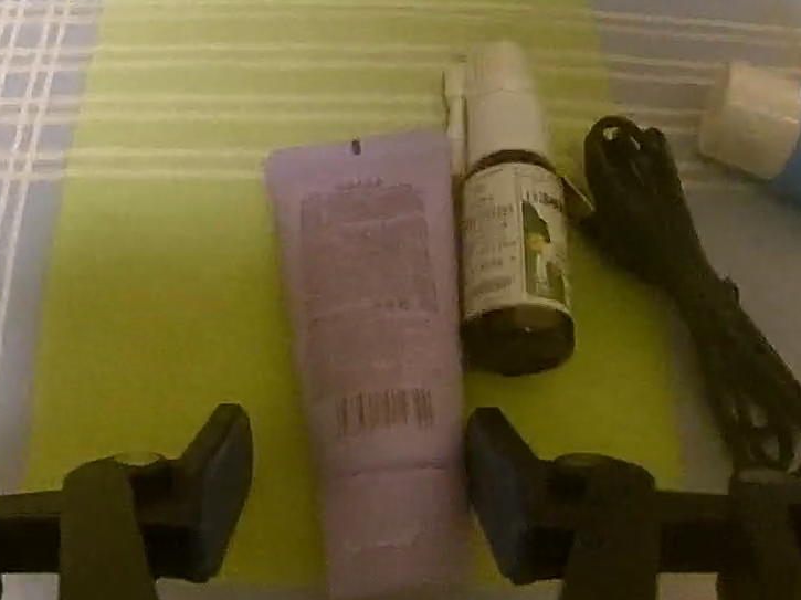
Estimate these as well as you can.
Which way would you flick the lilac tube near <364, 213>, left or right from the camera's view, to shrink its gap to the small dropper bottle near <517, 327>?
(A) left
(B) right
B
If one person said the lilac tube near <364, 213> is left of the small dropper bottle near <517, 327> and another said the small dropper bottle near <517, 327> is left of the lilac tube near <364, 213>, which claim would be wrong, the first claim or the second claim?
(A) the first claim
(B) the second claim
B
